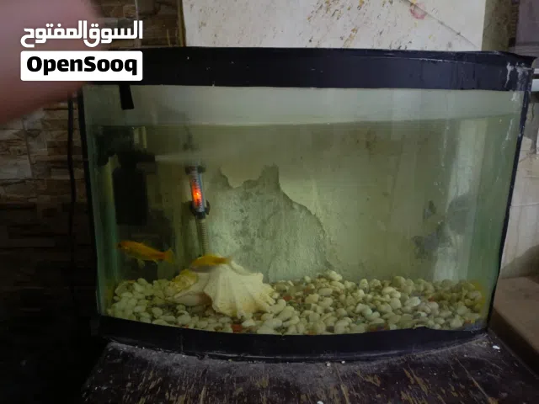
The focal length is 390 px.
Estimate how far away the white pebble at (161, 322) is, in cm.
60.0
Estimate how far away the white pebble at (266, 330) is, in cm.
60.0
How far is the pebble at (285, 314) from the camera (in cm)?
59.0
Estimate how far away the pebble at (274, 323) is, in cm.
62.4
